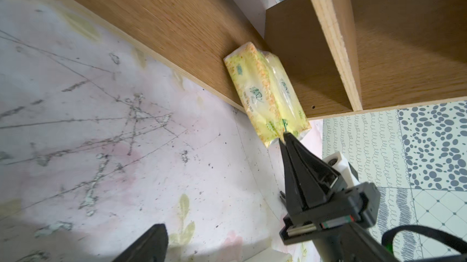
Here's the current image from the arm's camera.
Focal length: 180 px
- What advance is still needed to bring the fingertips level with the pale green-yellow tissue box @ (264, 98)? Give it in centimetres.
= 15.9
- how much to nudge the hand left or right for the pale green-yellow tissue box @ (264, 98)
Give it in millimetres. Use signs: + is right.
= 13
